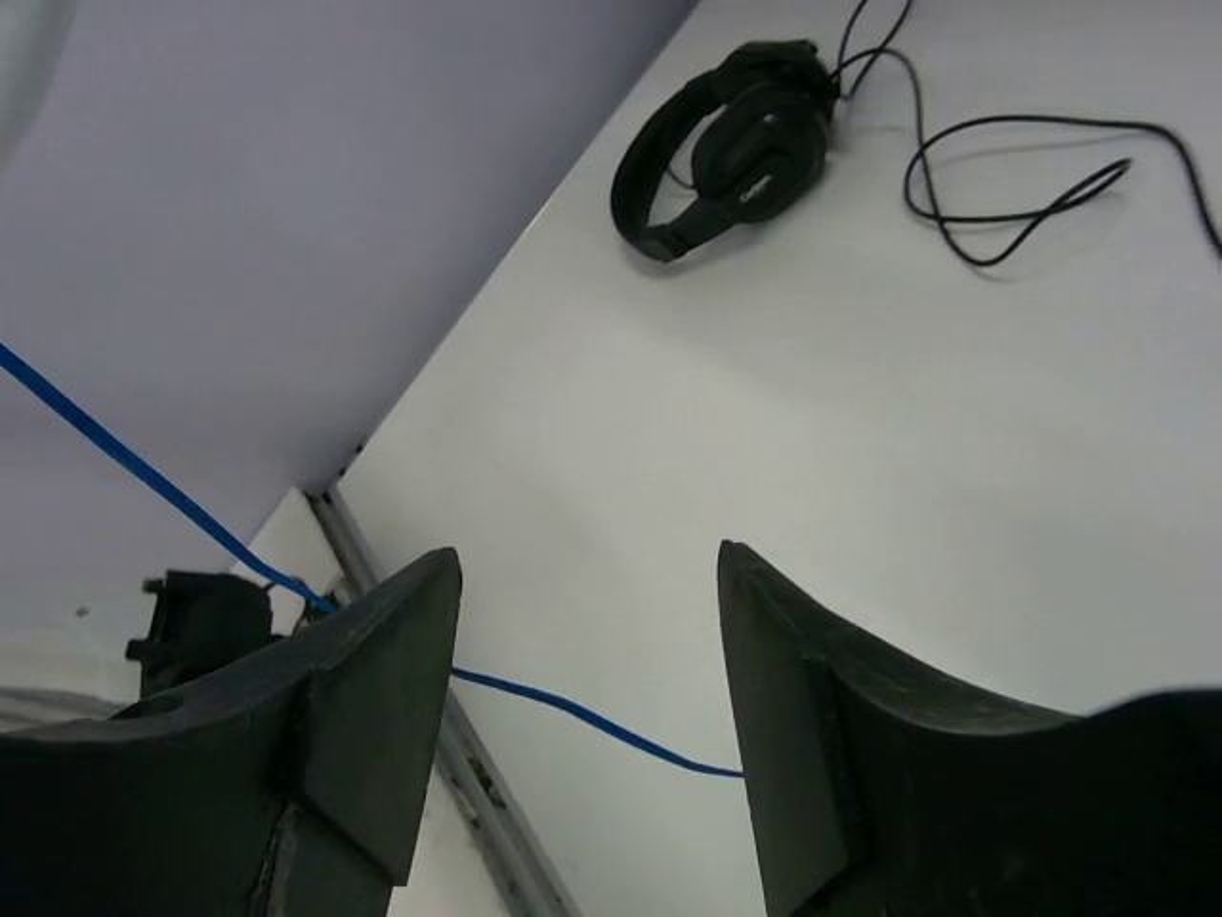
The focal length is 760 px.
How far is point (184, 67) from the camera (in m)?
0.590
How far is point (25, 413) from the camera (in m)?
0.624
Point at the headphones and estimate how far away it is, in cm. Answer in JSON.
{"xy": [760, 151], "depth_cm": 46.2}
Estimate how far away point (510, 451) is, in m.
0.574
